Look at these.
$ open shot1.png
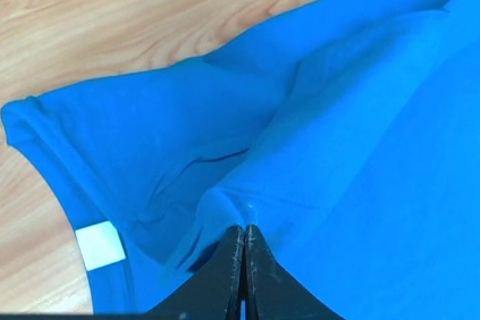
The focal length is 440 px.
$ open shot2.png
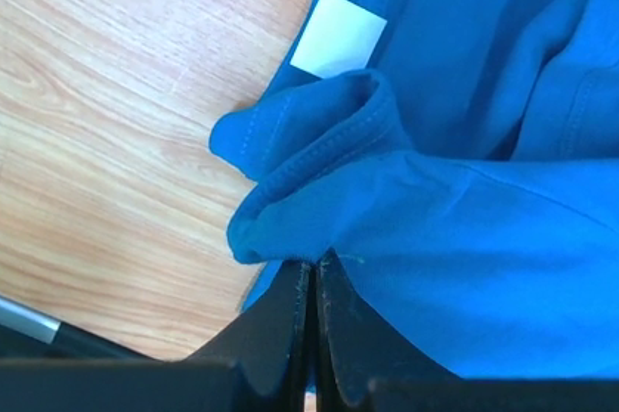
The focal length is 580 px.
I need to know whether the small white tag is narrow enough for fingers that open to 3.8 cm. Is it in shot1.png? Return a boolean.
True
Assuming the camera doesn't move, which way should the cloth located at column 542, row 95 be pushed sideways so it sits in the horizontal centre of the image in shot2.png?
Left.
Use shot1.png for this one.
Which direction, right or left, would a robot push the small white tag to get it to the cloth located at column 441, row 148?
Right.
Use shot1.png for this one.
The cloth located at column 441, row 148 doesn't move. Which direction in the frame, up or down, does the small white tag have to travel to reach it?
Up.
